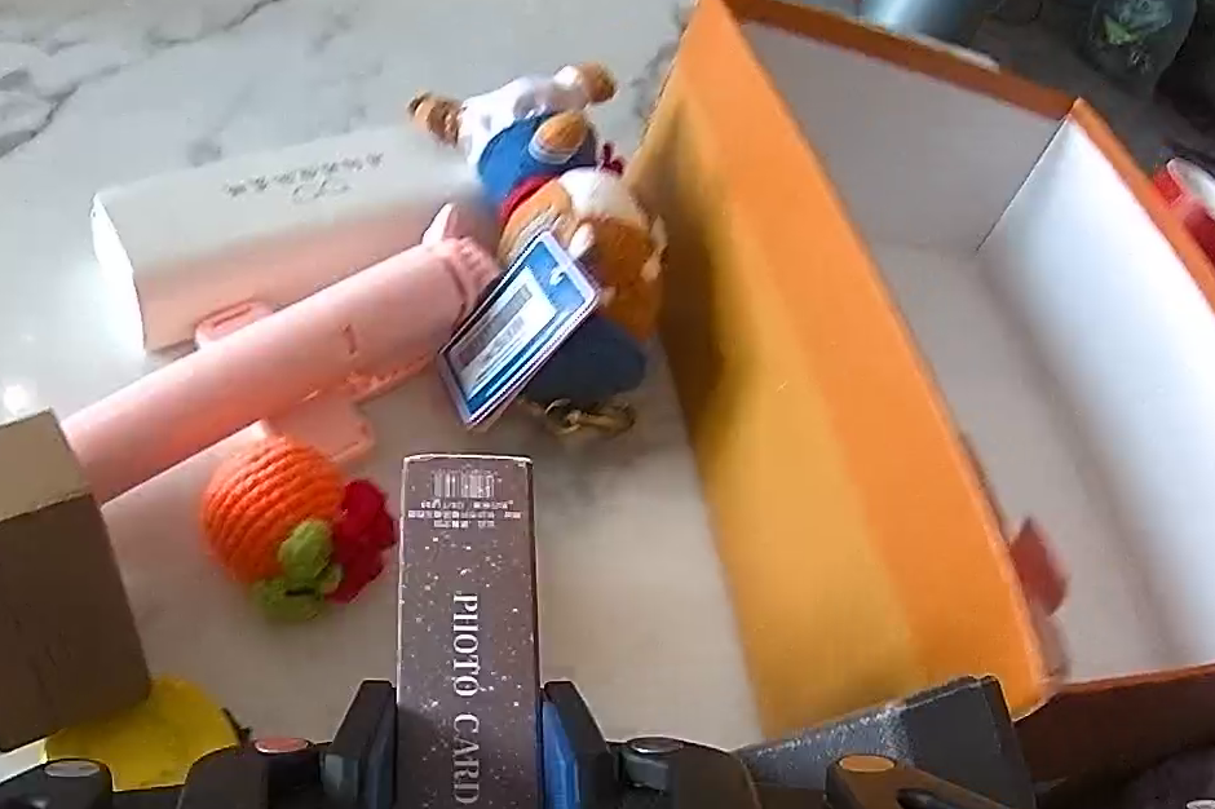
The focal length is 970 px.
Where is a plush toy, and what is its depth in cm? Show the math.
Location: (303, 535)
Opposite edges: (231, 456), (360, 590)
Span in the image = √((360 - 231)² + (590 - 456)²) = 186 px
Real span ≈ 5.1 cm
Distance from the camera = focal length · real span / span in the image = 970 · 5.1 / 186 = 26.6 cm
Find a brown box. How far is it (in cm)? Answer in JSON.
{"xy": [1, 512], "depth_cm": 18.9}
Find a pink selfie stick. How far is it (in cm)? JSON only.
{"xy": [367, 331], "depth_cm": 29.4}
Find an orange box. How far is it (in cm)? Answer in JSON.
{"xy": [927, 273], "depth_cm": 44.8}
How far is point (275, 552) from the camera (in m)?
0.25
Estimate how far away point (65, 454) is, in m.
0.21
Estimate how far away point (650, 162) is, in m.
0.39
